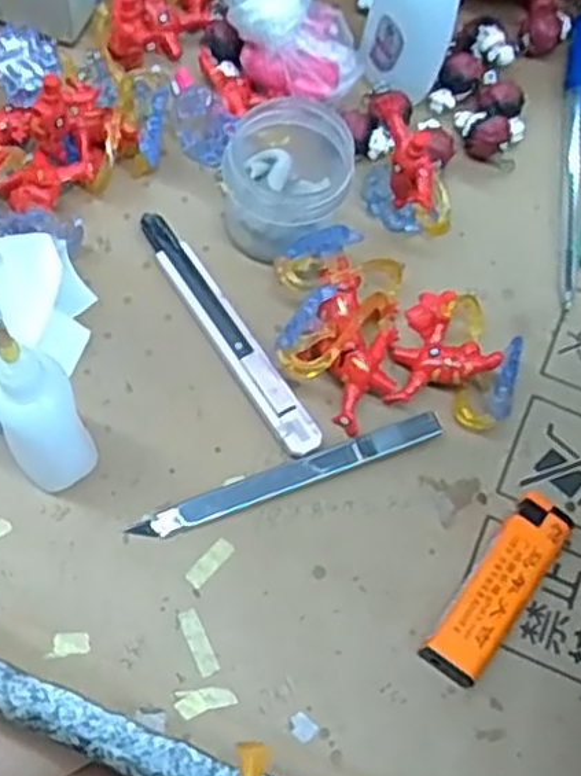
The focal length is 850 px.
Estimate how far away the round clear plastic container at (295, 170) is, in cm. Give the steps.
Opposite edges: (272, 100), (272, 263)
Physical size across the view: about 7.1 cm
Apparent size = 263 - 100 = 163 px
Distance from the camera = focal length * physical size / apparent size = 850 * 7.1 / 163 = 37.0 cm
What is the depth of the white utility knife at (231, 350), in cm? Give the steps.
Opposite edges: (144, 213), (311, 453)
Physical size across the view: about 12.6 cm
Apparent size = sqrt((311 - 144)^2 + (453 - 213)^2) = 292 px
Distance from the camera = focal length * physical size / apparent size = 850 * 12.6 / 292 = 36.7 cm
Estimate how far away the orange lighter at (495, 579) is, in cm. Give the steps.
Opposite edges: (552, 505), (441, 673)
Physical size across the view: about 7.8 cm
Apparent size = sqrt((552 - 441)^2 + (673 - 505)^2) = 201 px
Distance from the camera = focal length * physical size / apparent size = 850 * 7.8 / 201 = 33.0 cm
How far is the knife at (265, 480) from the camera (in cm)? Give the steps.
Opposite edges: (133, 534), (439, 421)
Physical size across the view: about 13.3 cm
Apparent size = sqrt((439 - 133)^2 + (534 - 421)^2) = 326 px
Distance from the camera = focal length * physical size / apparent size = 850 * 13.3 / 326 = 34.7 cm
